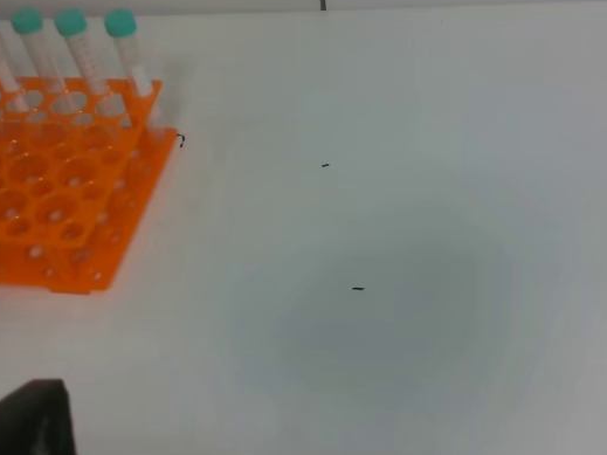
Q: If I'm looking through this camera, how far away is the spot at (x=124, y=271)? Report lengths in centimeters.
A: 50.5
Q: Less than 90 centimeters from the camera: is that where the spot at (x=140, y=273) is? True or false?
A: True.
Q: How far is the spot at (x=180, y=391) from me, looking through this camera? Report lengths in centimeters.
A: 43.0
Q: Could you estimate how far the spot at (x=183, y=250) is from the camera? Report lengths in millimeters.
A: 512
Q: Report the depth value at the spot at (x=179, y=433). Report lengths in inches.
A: 16.2
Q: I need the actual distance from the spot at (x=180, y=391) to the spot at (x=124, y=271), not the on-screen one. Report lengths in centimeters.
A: 11.4
